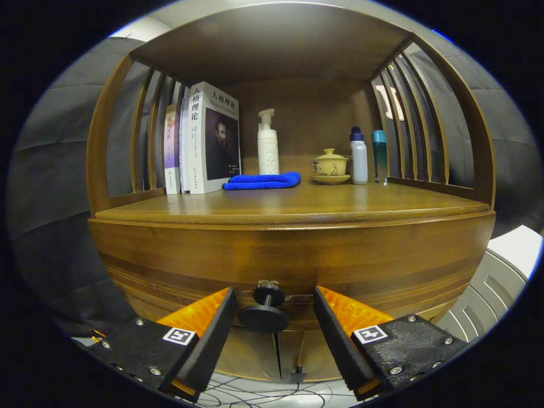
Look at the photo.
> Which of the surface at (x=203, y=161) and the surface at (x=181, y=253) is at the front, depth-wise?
the surface at (x=181, y=253)
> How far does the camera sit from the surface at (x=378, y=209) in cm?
12.5 centimetres
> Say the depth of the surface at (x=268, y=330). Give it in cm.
10.4 centimetres
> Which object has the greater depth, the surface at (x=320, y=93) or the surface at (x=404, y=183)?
the surface at (x=320, y=93)
